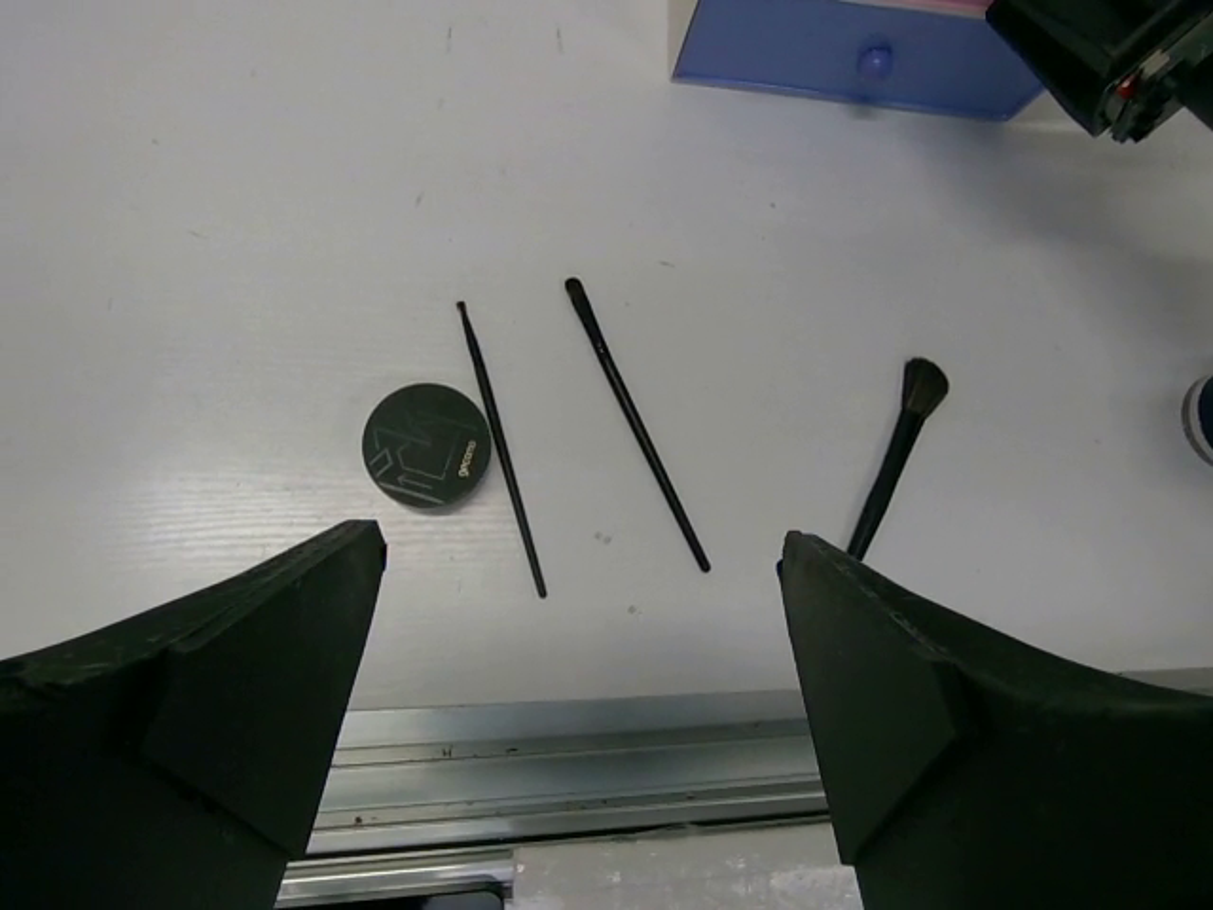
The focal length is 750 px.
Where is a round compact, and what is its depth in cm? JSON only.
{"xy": [427, 444], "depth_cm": 36.2}
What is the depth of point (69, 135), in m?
0.387
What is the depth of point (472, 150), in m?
0.419
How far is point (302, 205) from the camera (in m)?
0.399
